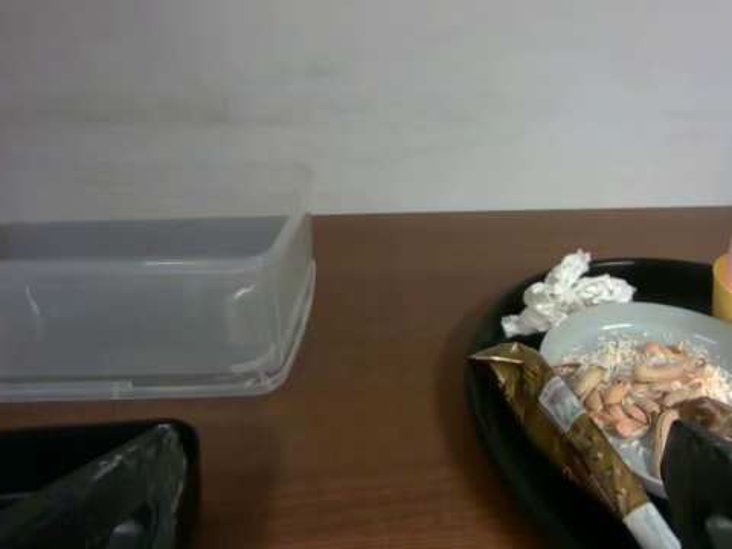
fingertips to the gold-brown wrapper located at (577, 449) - 20.8cm
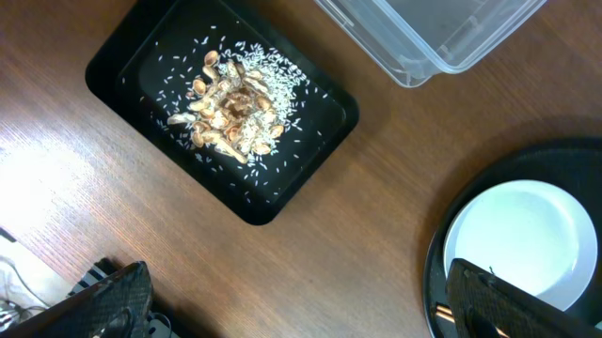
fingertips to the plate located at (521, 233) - 40.2cm
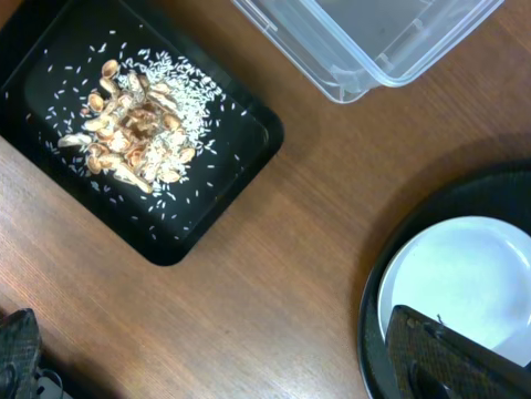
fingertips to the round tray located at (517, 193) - 42.8cm
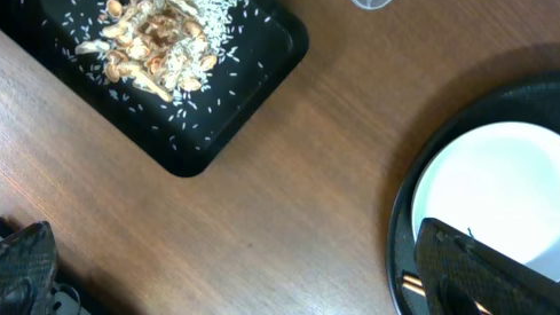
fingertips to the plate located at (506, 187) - 39.5cm
